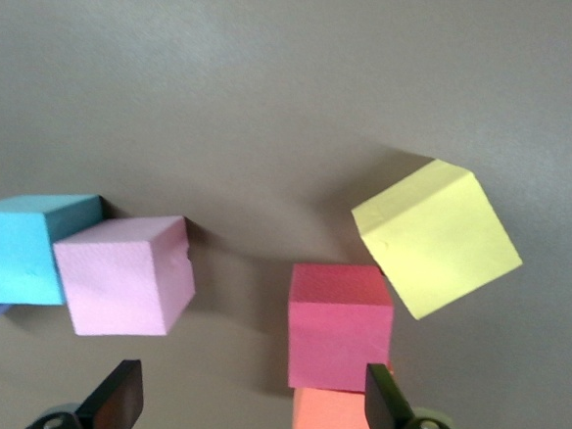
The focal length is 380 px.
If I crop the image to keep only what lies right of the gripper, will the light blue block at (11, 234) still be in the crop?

no

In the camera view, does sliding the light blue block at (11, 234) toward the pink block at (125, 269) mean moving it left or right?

right

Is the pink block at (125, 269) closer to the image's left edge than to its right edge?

yes

